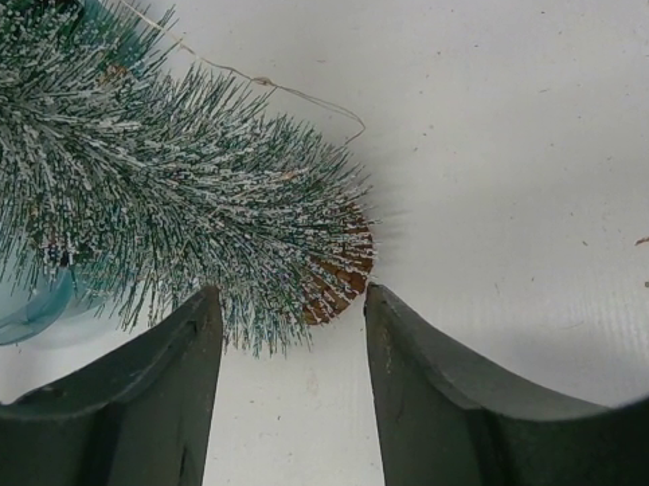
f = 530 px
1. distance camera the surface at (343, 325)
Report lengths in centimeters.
33.3 cm
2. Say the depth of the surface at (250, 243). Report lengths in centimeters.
24.4 cm
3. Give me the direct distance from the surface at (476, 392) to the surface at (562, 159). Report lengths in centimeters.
23.5 cm
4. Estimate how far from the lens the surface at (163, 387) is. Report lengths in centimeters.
8.3 cm
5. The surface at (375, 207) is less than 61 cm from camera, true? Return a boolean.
True
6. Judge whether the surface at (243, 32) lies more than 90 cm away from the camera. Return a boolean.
False
